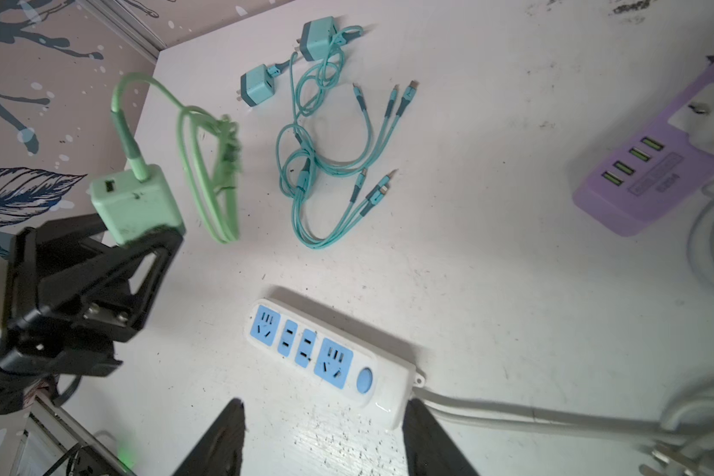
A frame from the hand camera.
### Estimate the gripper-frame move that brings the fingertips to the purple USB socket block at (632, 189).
right by 0.217 m; up by 0.030 m; forward by 0.133 m

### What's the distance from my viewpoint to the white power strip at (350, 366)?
0.268 m

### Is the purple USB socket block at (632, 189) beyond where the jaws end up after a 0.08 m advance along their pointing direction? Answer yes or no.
yes

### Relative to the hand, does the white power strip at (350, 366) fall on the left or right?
right

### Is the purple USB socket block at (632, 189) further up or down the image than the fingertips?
up

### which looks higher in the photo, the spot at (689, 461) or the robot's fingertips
the robot's fingertips

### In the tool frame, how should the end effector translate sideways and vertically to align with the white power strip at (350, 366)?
right by 0.026 m; down by 0.126 m

